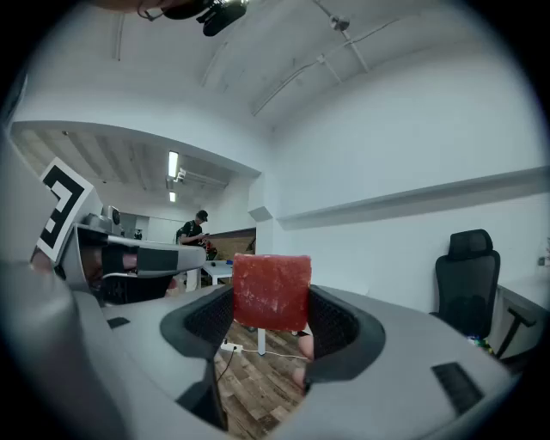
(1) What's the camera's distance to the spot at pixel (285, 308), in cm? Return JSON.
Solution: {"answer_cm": 9.4}
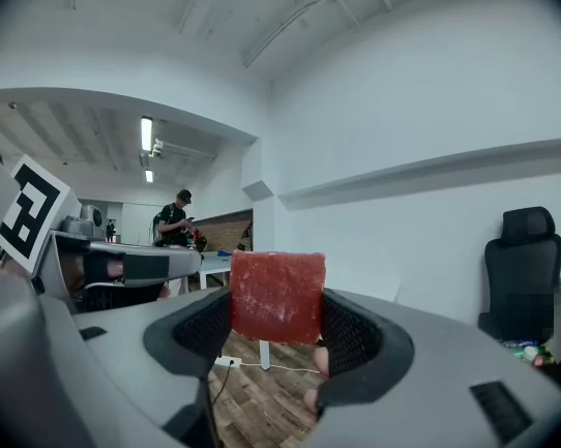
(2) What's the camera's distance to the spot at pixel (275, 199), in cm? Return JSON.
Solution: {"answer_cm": 152.1}
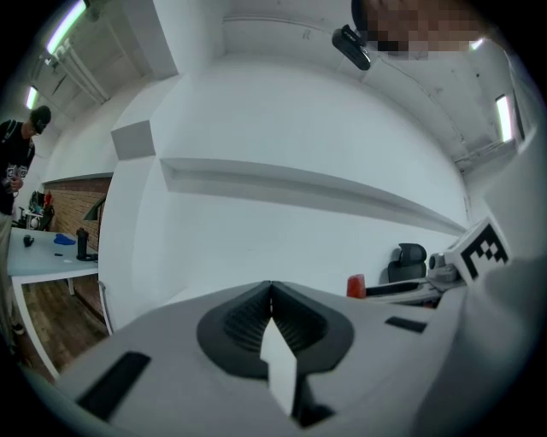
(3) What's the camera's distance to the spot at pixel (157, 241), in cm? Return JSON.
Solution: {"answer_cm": 59.8}
